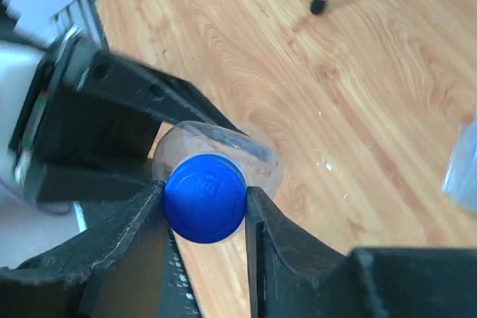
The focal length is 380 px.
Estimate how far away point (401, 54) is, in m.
0.453
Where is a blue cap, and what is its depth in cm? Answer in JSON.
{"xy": [204, 188], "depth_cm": 13.7}
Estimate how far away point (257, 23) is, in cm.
55.7
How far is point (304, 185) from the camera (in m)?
0.447
